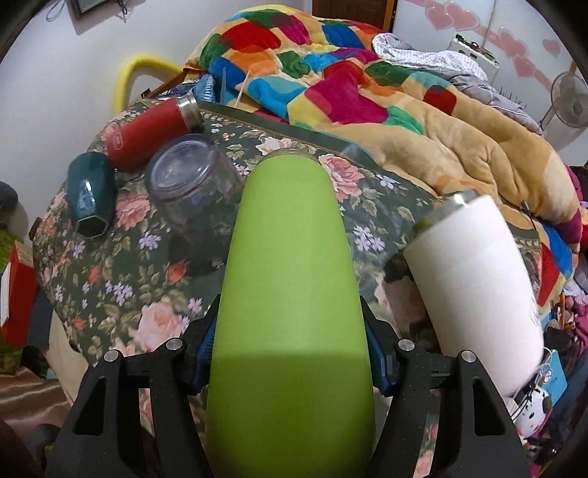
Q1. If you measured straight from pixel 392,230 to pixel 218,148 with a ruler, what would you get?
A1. The distance is about 154 millimetres.

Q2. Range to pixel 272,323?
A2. Looks like 70 millimetres.

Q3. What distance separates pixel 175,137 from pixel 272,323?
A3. It comes to 252 millimetres.

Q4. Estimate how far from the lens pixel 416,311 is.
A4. Estimated at 157 millimetres.

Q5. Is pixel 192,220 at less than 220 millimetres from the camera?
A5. Yes

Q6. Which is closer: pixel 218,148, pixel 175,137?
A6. Pixel 218,148 is the nearer one.

